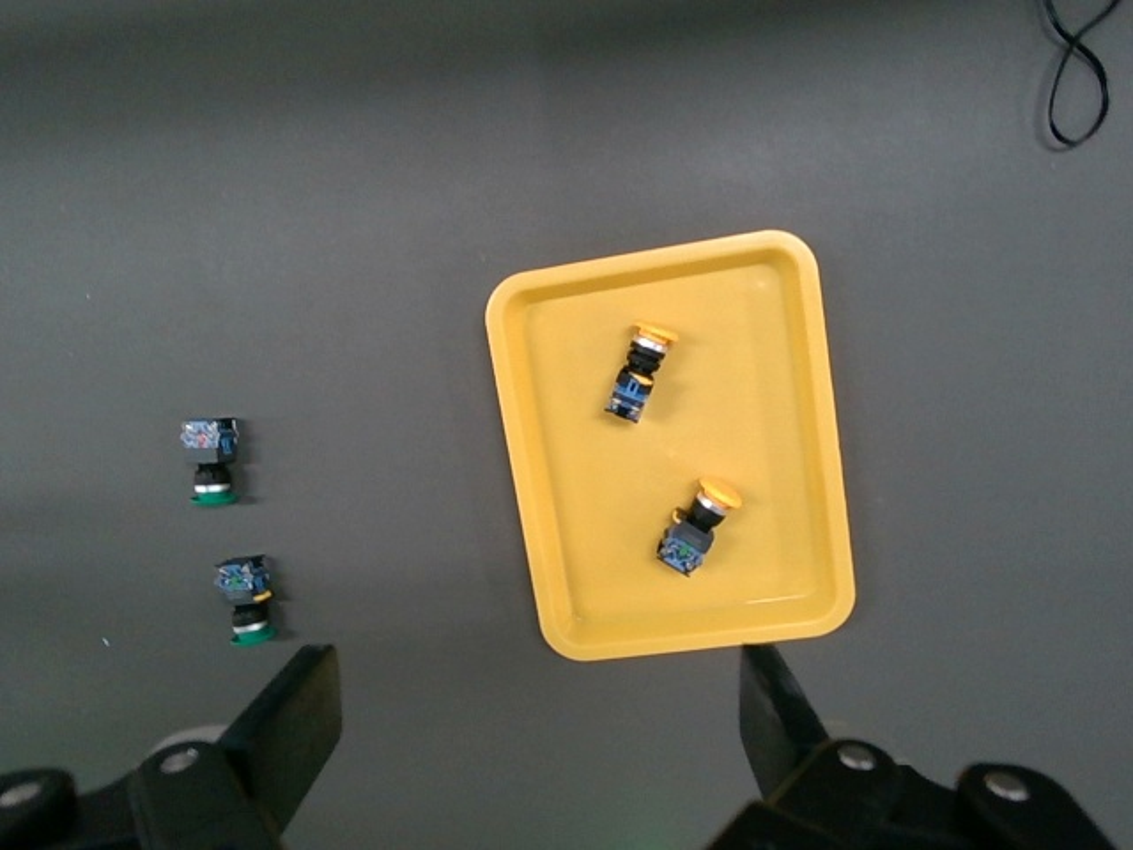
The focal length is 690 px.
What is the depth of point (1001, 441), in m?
0.554
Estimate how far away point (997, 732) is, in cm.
58.7
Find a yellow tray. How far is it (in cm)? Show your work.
Location: (740, 402)
Edge pixels: (646, 252), (699, 647)
Size in the image = √((699 − 646)² + (647 − 252)²) = 399 px
Actual size ≈ 32.7 cm
Distance = focal length × actual size / size in the image = 690 × 32.7 / 399 = 56.5 cm
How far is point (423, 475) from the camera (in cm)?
61.2
